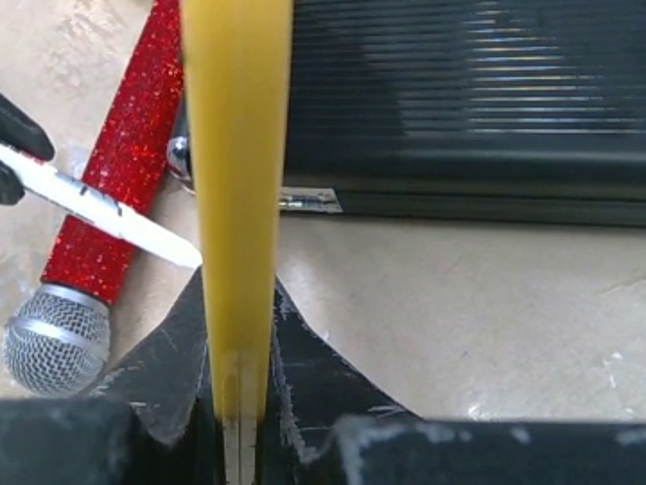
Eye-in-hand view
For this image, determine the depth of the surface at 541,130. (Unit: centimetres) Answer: 28 cm or so.
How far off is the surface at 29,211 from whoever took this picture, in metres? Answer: 0.40 m from the camera.
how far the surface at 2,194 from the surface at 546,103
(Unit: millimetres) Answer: Approximately 206 mm.
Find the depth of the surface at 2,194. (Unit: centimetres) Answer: That's 20 cm.
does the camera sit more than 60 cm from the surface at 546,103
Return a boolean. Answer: false
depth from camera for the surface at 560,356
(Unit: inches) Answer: It's roughly 12 in from the lens.
